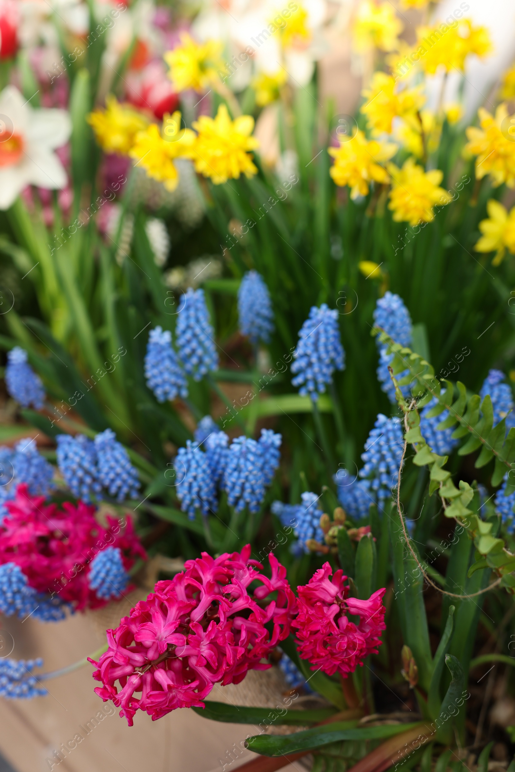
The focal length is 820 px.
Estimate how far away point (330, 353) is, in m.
0.47
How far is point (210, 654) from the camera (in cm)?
34.9
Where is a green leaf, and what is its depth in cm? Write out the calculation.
Pixel: (321, 736)
Edges: (248, 747), (421, 724)
Apparent size = √((421 - 248)² + (747 - 724)²) = 175 px
Real size ≈ 8.3 cm
Depth = focal length × real size / apparent size = 820 × 8.3 / 175 = 38.9 cm
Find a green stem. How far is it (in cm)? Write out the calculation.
Pixel: (338, 415)
Edges: (332, 380), (343, 450)
Apparent size = √((343 - 332)² + (450 - 380)²) = 71 px
Real size ≈ 4.4 cm
Depth = focal length × real size / apparent size = 820 × 4.4 / 71 = 50.8 cm
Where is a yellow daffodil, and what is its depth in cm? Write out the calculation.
Pixel: (225, 146)
Edges: (223, 104), (225, 181)
Apparent size = √((225 - 223)² + (181 - 104)²) = 77 px
Real size ≈ 4.9 cm
Depth = focal length × real size / apparent size = 820 × 4.9 / 77 = 52.2 cm
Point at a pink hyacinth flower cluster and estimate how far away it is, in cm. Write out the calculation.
Pixel: (196, 634)
Edges: (102, 697), (285, 573)
Apparent size = √((285 - 102)² + (697 - 573)²) = 221 px
Real size ≈ 9.6 cm
Depth = focal length × real size / apparent size = 820 × 9.6 / 221 = 35.6 cm
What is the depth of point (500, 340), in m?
0.59
